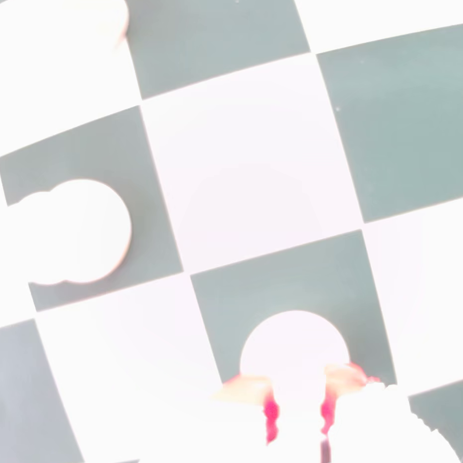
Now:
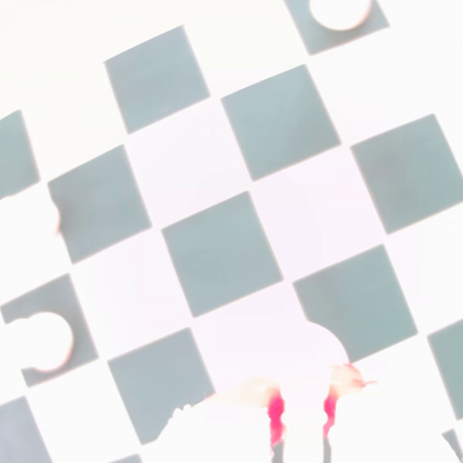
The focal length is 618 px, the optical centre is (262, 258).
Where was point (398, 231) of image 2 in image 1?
out of view
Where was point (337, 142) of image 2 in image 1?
out of view
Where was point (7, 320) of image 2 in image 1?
[14, 192]
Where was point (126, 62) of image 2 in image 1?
out of view
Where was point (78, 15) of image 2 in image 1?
out of view
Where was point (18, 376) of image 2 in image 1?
[24, 290]
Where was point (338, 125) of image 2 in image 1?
out of view
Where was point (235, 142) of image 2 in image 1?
out of view
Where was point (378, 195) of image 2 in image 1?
out of view
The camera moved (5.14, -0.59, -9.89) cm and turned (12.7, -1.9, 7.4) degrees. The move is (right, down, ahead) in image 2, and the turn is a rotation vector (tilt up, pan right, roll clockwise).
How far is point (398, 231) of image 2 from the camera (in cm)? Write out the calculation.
Same point in image 1: out of view, so can't triangulate
Depth by eye ≈ 22.0 cm
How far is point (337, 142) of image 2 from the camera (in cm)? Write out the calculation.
Same point in image 1: out of view, so can't triangulate
Depth by eye ≈ 22.4 cm
